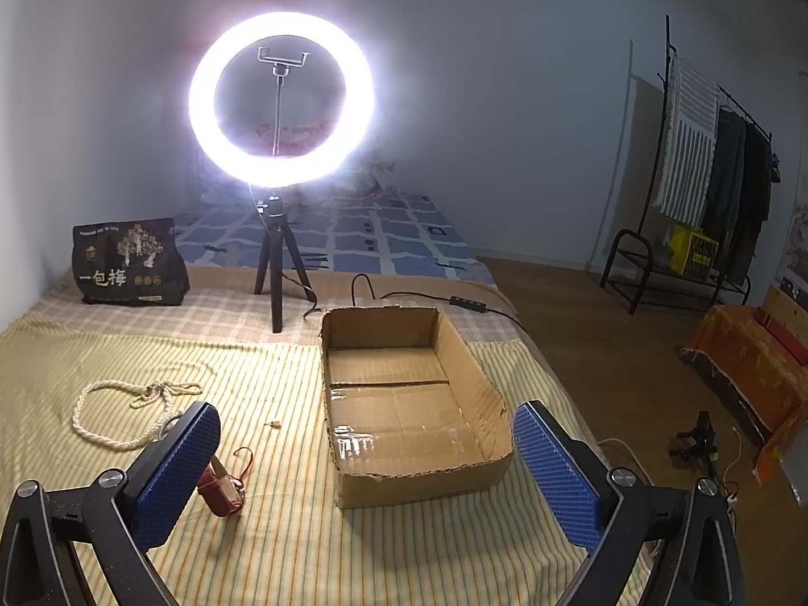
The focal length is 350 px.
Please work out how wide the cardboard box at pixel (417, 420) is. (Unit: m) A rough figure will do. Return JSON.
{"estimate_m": 0.19}

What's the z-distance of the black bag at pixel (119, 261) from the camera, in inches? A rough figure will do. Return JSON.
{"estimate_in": 20}

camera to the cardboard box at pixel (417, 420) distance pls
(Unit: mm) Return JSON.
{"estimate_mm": 381}

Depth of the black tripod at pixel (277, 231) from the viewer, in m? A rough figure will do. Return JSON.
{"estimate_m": 0.52}

